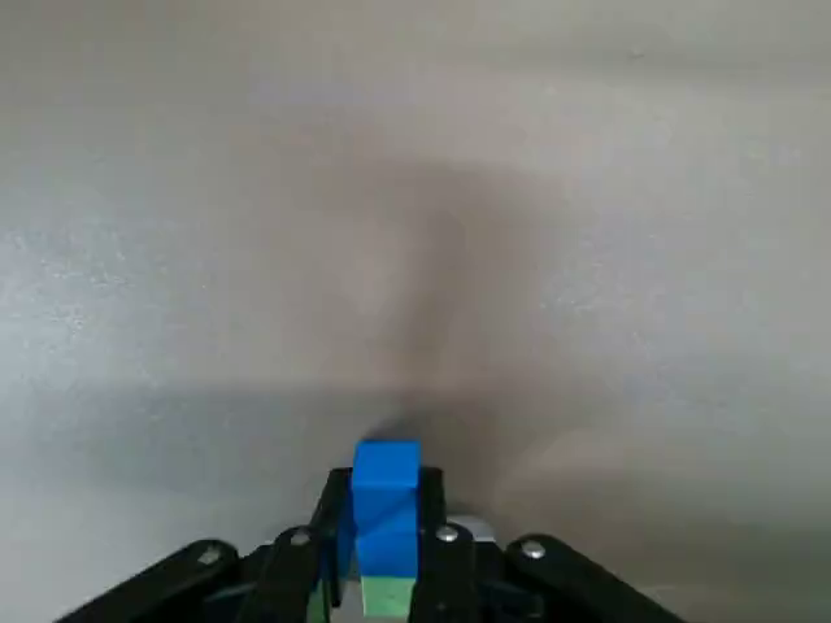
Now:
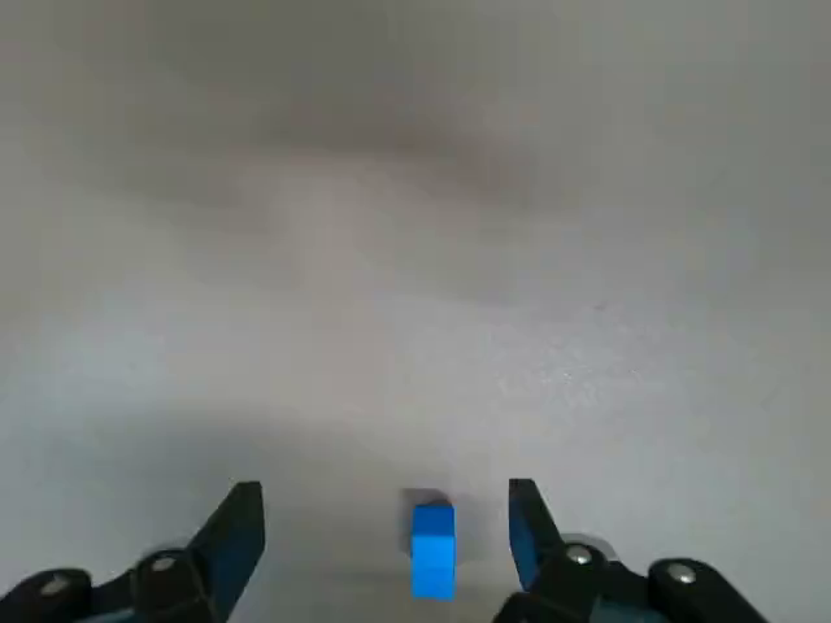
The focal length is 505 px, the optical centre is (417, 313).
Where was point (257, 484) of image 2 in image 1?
on the gripper
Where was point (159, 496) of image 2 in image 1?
out of view
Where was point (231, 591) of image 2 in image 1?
on the gripper
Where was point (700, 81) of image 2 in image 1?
out of view
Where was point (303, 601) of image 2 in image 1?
hidden
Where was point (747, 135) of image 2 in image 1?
out of view
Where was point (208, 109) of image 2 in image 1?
out of view
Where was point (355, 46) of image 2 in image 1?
out of view
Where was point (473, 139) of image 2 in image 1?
out of view
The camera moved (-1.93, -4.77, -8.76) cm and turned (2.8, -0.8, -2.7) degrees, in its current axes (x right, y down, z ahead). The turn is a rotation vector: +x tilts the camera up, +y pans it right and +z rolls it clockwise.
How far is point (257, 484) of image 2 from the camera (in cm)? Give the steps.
In image 1: it moves with the camera, so can't triangulate
Depth ≈ 14.0 cm
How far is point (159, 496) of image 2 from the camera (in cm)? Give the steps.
In image 1: out of view, so can't triangulate
Depth ≈ 24.6 cm
